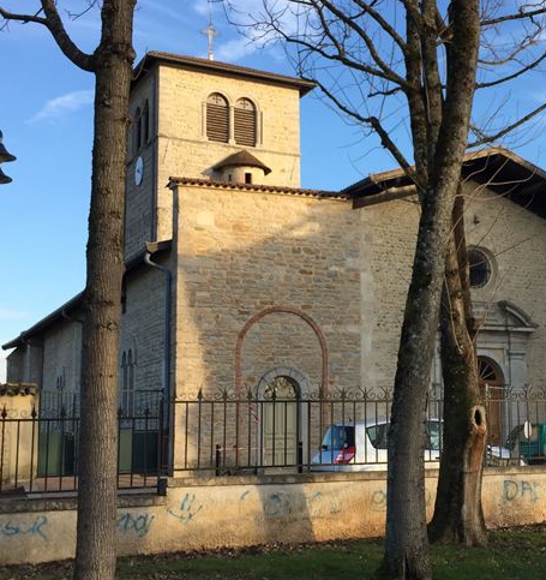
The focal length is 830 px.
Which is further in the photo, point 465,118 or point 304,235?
point 304,235

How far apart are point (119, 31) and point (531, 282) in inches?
689

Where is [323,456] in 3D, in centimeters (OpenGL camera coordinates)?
(85, -281, -1408)

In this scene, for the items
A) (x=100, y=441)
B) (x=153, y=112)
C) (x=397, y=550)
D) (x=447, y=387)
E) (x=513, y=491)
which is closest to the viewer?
(x=100, y=441)

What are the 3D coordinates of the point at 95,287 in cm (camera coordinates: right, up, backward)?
(-120, 2, -562)

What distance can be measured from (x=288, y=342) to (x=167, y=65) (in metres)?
14.2

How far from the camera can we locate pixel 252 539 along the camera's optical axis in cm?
959

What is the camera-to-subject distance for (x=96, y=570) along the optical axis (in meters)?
5.37

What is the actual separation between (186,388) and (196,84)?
1523 cm

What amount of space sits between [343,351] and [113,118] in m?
13.5

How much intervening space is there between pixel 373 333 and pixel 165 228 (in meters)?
9.90

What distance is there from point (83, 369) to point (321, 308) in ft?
43.7

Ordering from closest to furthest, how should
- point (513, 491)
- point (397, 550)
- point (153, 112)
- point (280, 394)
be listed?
point (397, 550) → point (513, 491) → point (280, 394) → point (153, 112)

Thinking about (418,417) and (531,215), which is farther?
(531,215)

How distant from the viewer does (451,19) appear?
917 centimetres

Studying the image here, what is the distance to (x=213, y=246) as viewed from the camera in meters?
17.8

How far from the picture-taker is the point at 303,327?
729 inches

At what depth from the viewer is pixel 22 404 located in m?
18.0

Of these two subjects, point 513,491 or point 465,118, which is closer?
point 465,118

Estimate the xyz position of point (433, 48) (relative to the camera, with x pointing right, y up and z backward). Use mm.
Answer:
(1825, 2739, -9402)

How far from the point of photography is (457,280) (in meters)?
9.69

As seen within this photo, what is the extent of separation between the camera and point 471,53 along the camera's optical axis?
27.2ft

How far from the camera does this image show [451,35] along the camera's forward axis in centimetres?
879
